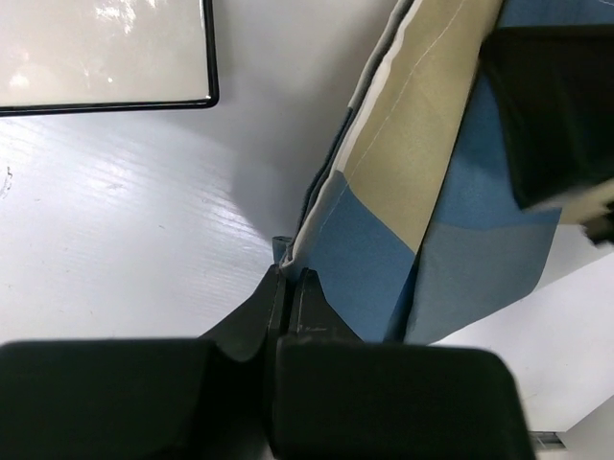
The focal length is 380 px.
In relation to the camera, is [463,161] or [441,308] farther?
[441,308]

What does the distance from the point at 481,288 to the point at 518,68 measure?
154 mm

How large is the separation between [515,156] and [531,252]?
0.464ft

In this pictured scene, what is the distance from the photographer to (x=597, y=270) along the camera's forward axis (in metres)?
0.344

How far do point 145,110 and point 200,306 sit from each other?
4.57 inches

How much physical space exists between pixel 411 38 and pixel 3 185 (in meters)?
0.176

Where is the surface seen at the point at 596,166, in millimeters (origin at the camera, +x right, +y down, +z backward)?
(93, -22, -120)

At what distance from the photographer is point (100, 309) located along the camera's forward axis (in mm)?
202

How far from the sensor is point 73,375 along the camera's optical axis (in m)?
0.032

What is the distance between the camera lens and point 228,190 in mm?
185

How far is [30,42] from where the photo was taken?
130mm

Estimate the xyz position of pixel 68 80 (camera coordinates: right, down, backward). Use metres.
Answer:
(-0.089, -0.057, -0.139)

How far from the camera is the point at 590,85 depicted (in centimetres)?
12.3

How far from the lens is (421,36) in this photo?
5.94 inches

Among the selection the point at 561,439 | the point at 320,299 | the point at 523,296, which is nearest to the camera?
the point at 320,299

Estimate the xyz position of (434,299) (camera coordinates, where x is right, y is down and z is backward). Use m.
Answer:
(0.081, 0.042, -0.239)

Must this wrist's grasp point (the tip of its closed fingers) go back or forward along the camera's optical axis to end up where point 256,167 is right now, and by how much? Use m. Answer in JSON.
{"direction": "forward", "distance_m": 0.033}

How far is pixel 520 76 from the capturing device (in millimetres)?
145

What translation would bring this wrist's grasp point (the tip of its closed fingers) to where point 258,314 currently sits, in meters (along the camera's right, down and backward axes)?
(-0.006, 0.004, 0.054)

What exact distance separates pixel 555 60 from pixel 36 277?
0.785 feet

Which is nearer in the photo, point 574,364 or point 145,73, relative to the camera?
point 145,73

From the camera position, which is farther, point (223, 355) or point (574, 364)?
point (574, 364)

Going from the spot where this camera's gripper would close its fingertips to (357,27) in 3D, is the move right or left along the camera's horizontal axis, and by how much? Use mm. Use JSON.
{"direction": "right", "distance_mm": 27}

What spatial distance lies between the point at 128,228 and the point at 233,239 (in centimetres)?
5.2

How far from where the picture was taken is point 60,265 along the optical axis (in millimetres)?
181

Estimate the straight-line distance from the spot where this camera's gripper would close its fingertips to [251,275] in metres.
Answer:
0.076

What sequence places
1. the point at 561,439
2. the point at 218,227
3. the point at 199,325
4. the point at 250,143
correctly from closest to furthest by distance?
the point at 250,143
the point at 218,227
the point at 199,325
the point at 561,439
